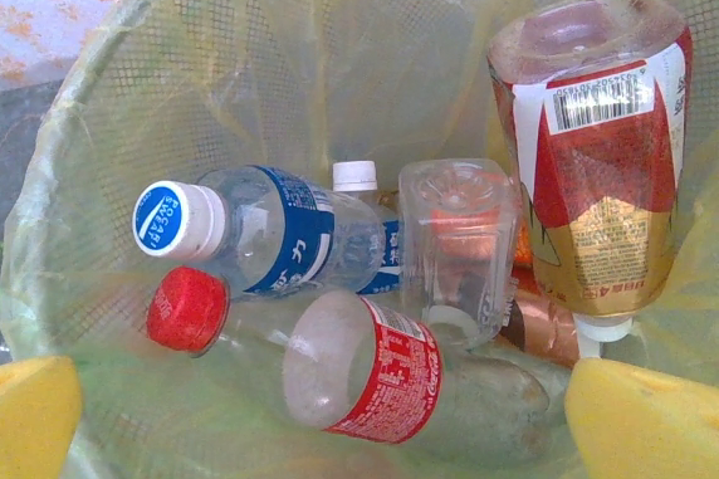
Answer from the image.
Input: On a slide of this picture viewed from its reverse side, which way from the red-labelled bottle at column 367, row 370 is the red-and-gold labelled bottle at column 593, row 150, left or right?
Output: left
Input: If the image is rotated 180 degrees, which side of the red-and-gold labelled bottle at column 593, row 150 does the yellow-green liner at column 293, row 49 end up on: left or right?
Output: right
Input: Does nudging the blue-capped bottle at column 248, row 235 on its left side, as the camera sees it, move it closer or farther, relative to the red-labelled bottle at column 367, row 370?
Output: closer
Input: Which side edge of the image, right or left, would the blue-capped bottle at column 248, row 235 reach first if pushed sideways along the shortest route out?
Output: left
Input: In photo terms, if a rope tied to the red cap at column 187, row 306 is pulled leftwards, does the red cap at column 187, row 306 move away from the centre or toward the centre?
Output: away from the centre
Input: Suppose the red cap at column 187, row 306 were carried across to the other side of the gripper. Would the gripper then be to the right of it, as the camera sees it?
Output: no
